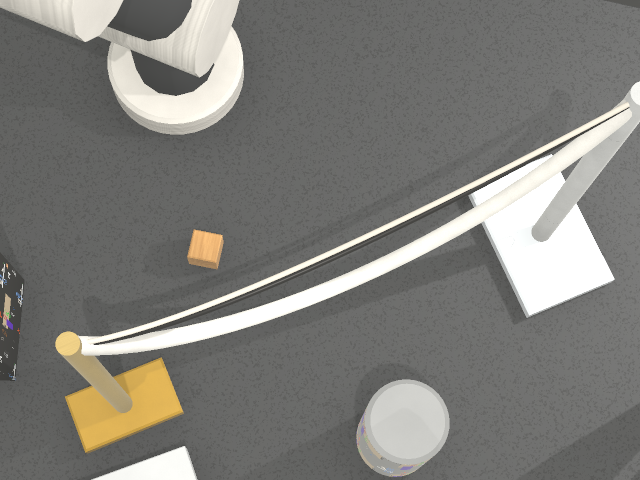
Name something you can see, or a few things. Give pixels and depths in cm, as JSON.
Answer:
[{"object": "cube", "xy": [205, 249], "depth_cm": 105.5}]

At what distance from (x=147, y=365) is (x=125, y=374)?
20mm

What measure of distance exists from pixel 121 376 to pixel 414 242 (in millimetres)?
292

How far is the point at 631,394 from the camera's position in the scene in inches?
41.64

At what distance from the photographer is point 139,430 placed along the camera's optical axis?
102.6 centimetres

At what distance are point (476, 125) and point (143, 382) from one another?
1.274ft

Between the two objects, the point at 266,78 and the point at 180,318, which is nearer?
the point at 180,318

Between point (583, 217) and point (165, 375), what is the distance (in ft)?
1.317

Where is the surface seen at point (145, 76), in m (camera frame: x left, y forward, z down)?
(0.155, 1.066, -0.146)

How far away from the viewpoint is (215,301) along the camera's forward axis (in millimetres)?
819

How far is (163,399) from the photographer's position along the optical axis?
1.030m

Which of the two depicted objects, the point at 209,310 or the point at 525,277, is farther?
the point at 525,277

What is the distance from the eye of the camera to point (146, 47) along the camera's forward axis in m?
0.965

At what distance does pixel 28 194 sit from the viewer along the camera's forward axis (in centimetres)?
109.2

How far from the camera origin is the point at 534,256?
3.523 ft

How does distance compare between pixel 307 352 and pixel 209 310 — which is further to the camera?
pixel 307 352

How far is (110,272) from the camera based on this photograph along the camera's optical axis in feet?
3.524

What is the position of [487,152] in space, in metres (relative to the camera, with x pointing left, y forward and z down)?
(-0.156, 1.116, -0.082)
